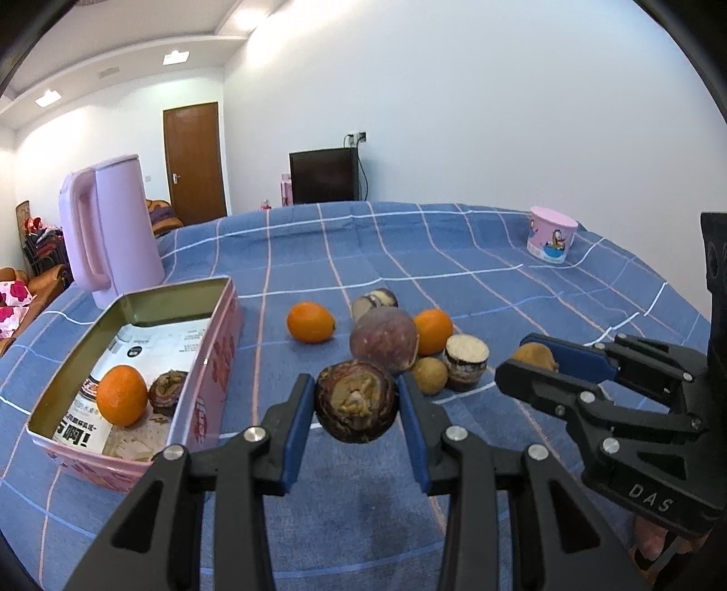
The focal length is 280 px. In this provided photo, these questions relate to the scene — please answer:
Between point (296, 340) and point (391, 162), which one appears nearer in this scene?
point (296, 340)

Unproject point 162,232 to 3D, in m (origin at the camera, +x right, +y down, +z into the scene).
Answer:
(-2.174, -0.881, 2.487)

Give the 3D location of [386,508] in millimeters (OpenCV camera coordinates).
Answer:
(16, 101, 116)

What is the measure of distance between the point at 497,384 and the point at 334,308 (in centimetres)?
19.1

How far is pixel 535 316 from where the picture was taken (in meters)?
0.260

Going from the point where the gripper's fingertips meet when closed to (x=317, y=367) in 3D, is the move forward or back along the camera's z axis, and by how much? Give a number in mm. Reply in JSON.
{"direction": "forward", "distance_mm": 79}

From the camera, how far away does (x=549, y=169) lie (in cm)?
83.8

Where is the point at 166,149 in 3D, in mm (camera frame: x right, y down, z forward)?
(-2724, -2318, 2805)

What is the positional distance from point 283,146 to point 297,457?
279.1 cm

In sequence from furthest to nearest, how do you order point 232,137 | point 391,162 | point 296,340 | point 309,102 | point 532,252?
point 232,137 > point 309,102 > point 391,162 > point 532,252 > point 296,340

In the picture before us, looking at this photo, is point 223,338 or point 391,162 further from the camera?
point 391,162

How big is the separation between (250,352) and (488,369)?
0.198m

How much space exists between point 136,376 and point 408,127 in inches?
63.65

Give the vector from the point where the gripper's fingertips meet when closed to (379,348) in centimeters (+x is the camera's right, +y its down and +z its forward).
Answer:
(1.6, -1.0, 4.8)

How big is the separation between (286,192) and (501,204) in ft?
6.003

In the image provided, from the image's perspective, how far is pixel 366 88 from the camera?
1.345 m

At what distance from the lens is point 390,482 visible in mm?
129

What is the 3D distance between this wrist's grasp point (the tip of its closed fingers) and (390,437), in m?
0.052

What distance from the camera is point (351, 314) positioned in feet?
0.892

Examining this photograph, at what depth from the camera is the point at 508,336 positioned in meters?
0.236

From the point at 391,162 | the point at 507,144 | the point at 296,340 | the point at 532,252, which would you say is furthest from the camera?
the point at 391,162

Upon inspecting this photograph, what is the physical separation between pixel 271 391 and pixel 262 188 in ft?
10.515

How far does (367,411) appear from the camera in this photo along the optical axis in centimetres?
10.3

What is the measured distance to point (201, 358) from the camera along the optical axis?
0.154 m

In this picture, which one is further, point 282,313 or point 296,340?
point 282,313

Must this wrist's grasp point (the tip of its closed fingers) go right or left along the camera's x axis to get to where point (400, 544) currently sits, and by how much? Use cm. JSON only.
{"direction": "right", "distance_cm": 2.2}

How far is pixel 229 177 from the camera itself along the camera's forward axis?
364.1 cm
